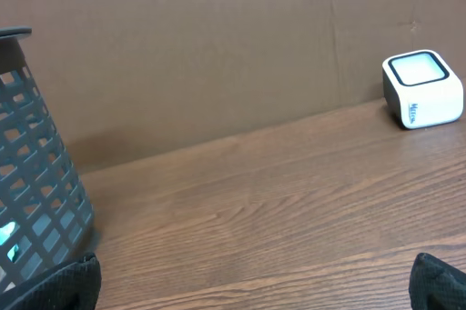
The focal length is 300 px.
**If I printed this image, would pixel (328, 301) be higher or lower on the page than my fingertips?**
Lower.

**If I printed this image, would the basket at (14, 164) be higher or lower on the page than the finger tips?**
Higher.

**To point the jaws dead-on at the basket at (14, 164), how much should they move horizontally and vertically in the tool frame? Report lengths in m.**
0.232 m to the left; 0.053 m down.

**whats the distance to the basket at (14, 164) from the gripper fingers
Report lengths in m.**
0.302 m.

